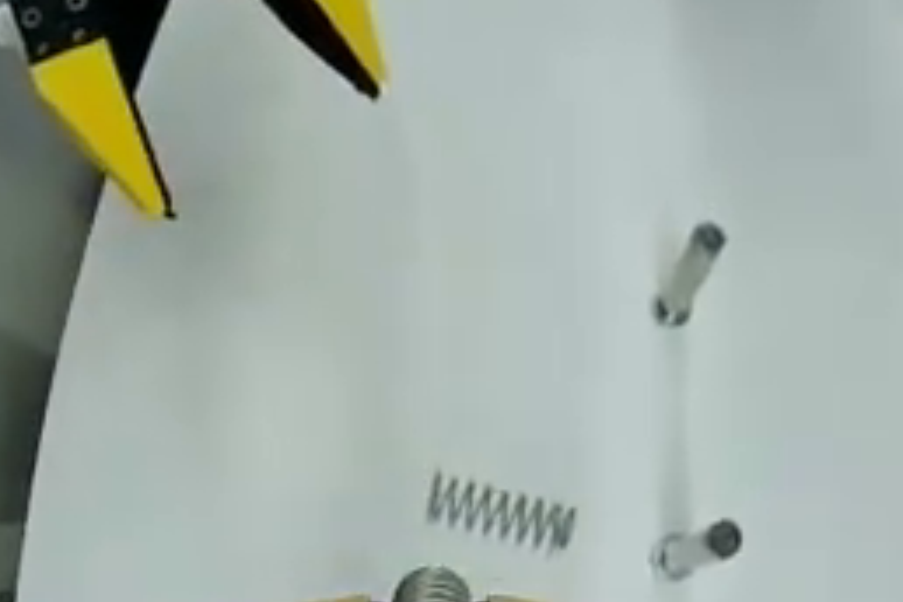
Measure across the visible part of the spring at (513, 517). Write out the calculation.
True size ≈ 5.4 cm
Edges: (427, 494), (573, 533)
Size in pixels = √((573 − 427)² + (533 − 494)²) = 151 px
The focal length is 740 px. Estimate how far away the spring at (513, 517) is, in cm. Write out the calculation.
Depth = focal length × true size / size in pixels = 740 × 5.4 / 151 = 26.5 cm
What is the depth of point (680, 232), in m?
0.297
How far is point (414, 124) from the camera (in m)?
0.331
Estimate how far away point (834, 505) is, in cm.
24.1
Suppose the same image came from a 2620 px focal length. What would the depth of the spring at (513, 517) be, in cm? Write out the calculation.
Depth = focal length × true size / size in pixels = 2620 × 5.4 / 151 = 93.7 cm
